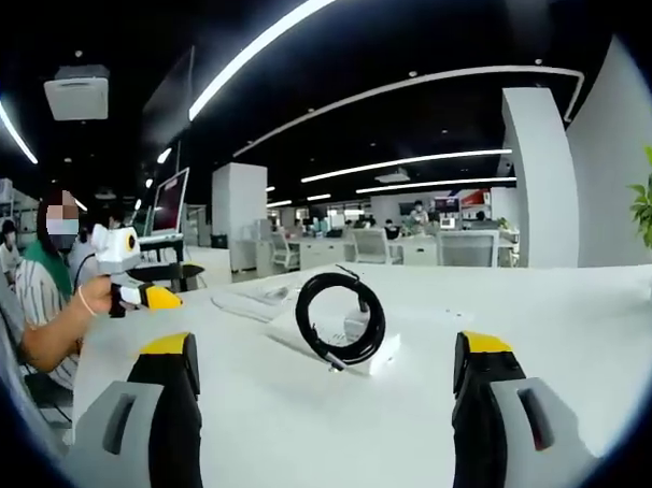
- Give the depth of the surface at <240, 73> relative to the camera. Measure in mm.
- 1987 mm.
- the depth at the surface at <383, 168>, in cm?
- 481.1 cm.
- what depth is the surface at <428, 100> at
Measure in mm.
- 2435 mm.
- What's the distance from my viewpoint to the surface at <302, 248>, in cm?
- 322.1 cm.
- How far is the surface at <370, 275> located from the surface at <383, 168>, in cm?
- 450.7 cm.
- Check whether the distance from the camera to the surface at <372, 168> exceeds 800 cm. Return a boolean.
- False
